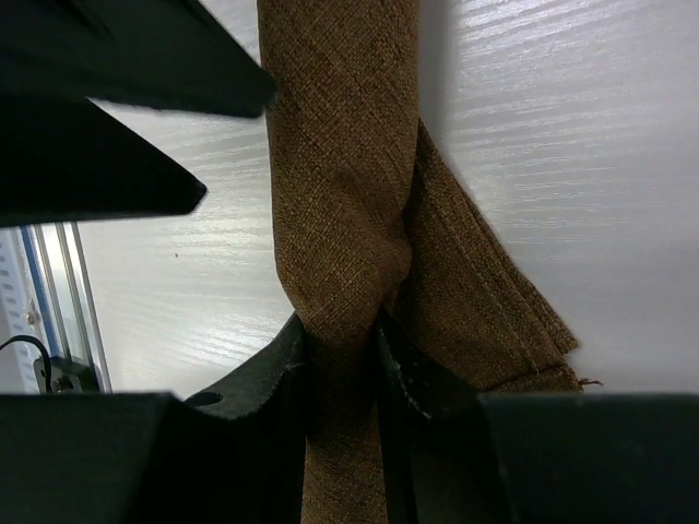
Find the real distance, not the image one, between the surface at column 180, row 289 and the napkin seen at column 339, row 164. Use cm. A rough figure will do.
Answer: 14 centimeters.
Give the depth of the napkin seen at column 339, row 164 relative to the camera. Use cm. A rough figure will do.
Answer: 11 centimeters.
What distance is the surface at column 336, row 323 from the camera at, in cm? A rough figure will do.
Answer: 12 centimeters.
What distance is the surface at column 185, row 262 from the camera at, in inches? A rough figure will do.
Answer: 8 inches.
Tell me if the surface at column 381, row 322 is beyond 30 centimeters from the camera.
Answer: No.
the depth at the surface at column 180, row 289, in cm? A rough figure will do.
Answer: 22 centimeters.
